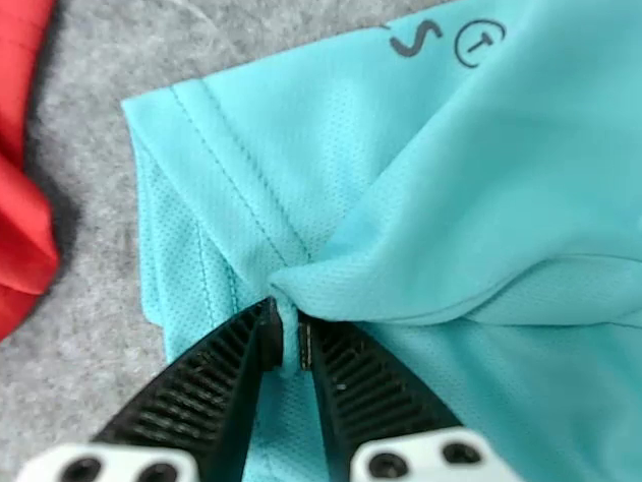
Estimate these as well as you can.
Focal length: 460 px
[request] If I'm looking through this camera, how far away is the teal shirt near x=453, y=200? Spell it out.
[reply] twelve centimetres
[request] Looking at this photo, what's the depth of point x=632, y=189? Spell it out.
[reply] twelve centimetres
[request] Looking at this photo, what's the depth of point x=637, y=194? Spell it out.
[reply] twelve centimetres
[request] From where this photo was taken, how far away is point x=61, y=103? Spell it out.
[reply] twelve centimetres
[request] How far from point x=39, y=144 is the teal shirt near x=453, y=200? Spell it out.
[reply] eleven centimetres
